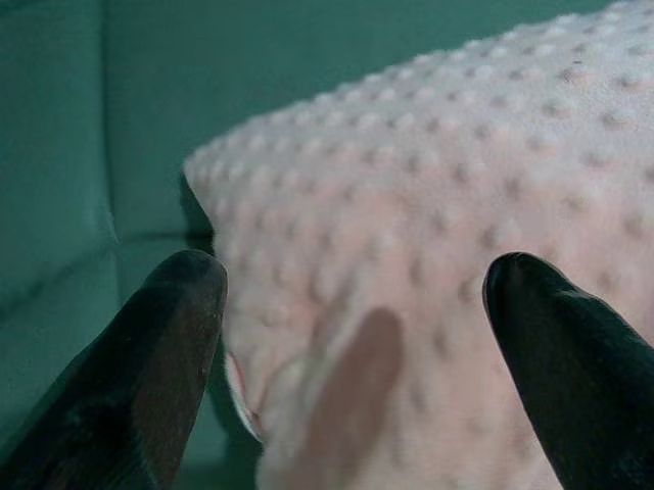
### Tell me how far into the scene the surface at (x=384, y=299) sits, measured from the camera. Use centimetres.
15.0 centimetres from the camera.

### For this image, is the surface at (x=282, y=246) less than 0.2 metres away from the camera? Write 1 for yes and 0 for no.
1

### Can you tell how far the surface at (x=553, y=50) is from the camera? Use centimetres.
Somewhere near 17.4 centimetres.

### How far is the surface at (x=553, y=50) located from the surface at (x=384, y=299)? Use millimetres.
~128 millimetres

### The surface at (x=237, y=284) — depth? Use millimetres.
180 millimetres, roughly.

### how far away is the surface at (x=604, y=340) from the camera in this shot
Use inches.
It's roughly 2.6 inches from the lens.

